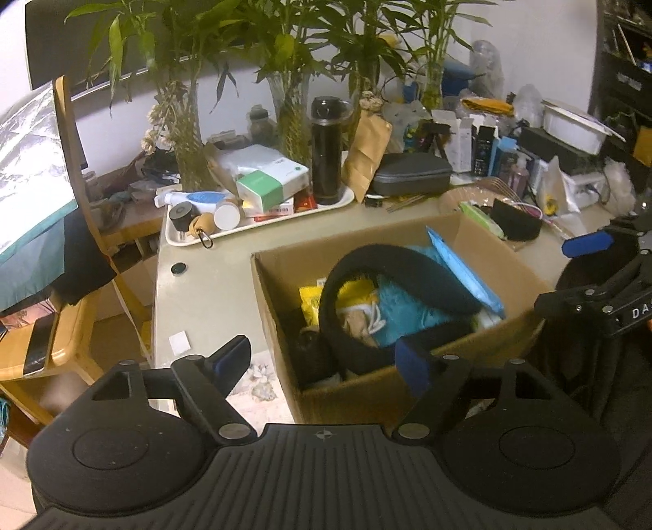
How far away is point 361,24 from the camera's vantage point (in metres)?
0.620

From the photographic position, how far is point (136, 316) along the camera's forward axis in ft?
2.927

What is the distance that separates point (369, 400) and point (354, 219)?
1.599 feet

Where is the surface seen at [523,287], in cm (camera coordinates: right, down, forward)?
(21.5, 1.7, 27.3)

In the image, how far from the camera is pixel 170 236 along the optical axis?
588 mm

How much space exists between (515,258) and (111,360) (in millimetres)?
1203

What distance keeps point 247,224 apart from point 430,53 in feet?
2.400

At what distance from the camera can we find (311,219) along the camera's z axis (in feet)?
2.110

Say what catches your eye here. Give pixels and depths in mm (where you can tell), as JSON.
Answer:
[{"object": "white tray", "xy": [179, 241], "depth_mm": 586}, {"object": "yellow packet", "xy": [310, 302]}, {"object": "wooden chair", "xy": [65, 306], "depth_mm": 477}, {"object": "open cardboard box", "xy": [277, 310]}, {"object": "black flask", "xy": [326, 163], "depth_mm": 617}, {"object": "black curved cushion", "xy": [367, 253], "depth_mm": 284}]

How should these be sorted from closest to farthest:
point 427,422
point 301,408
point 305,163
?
point 427,422
point 301,408
point 305,163

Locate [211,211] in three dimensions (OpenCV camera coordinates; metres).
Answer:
(-0.245, -0.131, 0.624)

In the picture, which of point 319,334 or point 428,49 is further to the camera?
point 428,49

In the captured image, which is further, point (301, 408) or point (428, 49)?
point (428, 49)

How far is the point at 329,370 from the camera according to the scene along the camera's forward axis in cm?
25.0

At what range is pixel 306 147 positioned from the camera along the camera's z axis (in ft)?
2.349

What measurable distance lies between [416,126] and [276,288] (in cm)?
70.5

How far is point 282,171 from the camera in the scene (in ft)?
2.021

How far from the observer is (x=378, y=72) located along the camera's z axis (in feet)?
2.274
